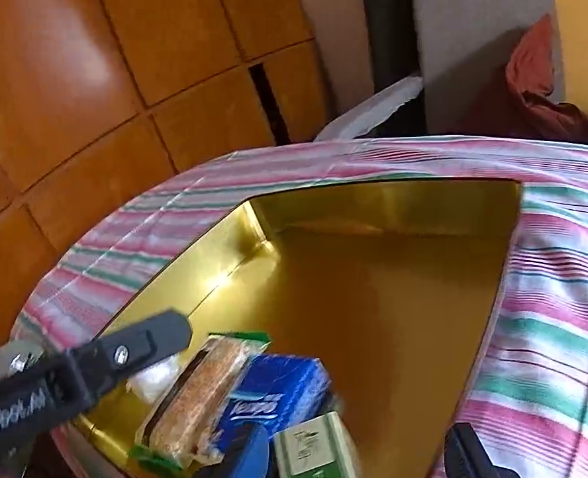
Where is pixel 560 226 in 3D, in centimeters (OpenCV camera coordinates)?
(20.0, -1.9, 26.4)

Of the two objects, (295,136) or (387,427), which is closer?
(387,427)

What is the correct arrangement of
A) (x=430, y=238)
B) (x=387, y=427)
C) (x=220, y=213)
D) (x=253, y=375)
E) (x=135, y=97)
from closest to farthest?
(x=387, y=427)
(x=253, y=375)
(x=430, y=238)
(x=220, y=213)
(x=135, y=97)

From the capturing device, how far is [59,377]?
9.7 cm

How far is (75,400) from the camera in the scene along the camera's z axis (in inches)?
3.82

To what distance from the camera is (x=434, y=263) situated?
11.57 inches

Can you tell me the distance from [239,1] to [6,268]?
0.993 metres

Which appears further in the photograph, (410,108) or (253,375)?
(410,108)

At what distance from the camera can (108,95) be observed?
88.0cm

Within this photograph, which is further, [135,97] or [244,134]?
[244,134]

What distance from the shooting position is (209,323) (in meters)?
0.339

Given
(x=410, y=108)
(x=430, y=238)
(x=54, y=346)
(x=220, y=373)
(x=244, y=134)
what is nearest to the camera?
(x=220, y=373)

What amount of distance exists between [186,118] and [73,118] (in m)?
0.326

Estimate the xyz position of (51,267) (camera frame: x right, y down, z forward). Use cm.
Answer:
(-54.6, 3.4, 80.1)

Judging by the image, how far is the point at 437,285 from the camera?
0.891 ft

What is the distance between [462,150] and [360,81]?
3.543 ft

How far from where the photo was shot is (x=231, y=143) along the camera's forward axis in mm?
1189

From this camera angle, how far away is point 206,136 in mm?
1121

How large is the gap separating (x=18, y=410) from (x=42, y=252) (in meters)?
0.851

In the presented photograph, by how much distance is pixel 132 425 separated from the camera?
269 mm

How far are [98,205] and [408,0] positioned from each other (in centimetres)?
97.8

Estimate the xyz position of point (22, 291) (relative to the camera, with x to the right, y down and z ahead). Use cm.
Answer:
(-59.7, 7.7, 74.1)

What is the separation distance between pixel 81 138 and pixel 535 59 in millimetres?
996
